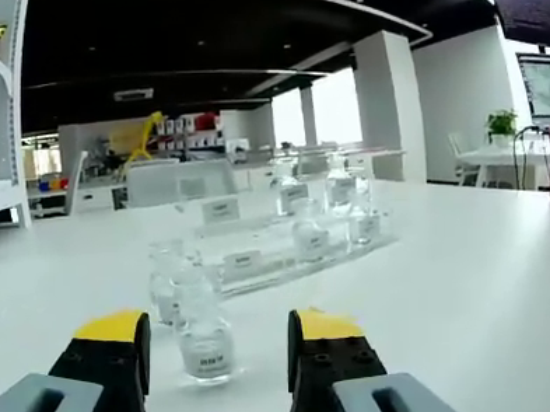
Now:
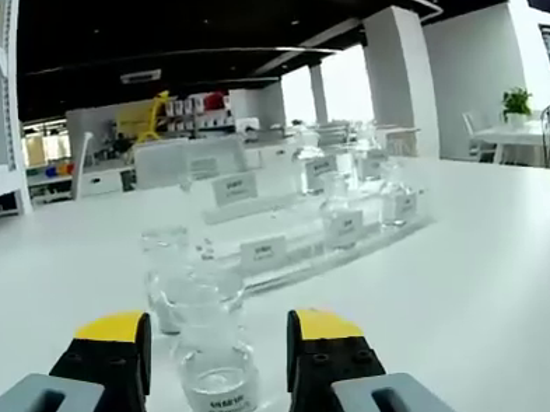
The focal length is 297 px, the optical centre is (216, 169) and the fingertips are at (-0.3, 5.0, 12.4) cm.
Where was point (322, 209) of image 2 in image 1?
[294, 229]
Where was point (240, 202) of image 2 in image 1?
[224, 222]
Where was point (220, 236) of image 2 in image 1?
[208, 248]
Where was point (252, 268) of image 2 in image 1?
[232, 275]
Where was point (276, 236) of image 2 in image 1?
[253, 250]
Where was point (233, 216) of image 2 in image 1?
[219, 233]
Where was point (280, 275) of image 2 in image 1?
[254, 282]
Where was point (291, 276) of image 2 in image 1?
[263, 283]
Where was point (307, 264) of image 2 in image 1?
[278, 273]
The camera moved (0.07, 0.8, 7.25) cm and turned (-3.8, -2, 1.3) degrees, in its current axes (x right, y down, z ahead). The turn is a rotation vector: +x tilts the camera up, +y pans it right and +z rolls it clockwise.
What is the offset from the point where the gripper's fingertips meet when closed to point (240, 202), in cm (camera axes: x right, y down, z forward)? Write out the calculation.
Same point in image 1: (224, 222)
Lens distortion: small
Corrected for the turn = (224, 222) rotated by (3.8, 2, -1.3) degrees = (235, 202)
Shift in x = 235 - 240 = -5 px, too small to triangulate
Depth by eye ≈ 32.2 cm
Right of the camera = (x - centre x) · depth / focal length = (240 - 216) · 32.2 / 297 = 2.6 cm
Down from the camera = (y - centre y) · depth / focal length = (202 - 169) · 32.2 / 297 = 3.6 cm
Offset = (right, down, depth) - fingertips = (2.6, 3.6, 32.2) - (-0.3, 5.0, 12.4) = (2.9, -1.4, 19.8) cm
Between the fingers? no
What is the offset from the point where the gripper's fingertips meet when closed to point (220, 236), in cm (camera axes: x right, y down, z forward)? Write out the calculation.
Same point in image 1: (208, 248)
Lens distortion: small
Corrected for the turn = (208, 248) rotated by (3.8, 2, -1.3) degrees = (220, 227)
Shift in y = 227 - 236 = -9 px, too small to triangulate
Depth by eye ≈ 29.4 cm
Right of the camera = (x - centre x) · depth / focal length = (220 - 216) · 29.4 / 297 = 0.4 cm
Down from the camera = (y - centre y) · depth / focal length = (236 - 169) · 29.4 / 297 = 6.6 cm
Offset = (right, down, depth) - fingertips = (0.4, 6.6, 29.4) - (-0.3, 5.0, 12.4) = (0.7, 1.6, 17.0) cm
Between the fingers? no
